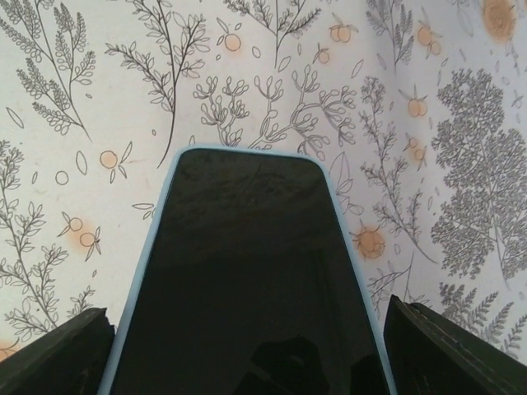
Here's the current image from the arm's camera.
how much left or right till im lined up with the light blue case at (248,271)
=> Left 0.3 centimetres.
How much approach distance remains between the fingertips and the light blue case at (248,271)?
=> Approx. 2.5 centimetres.
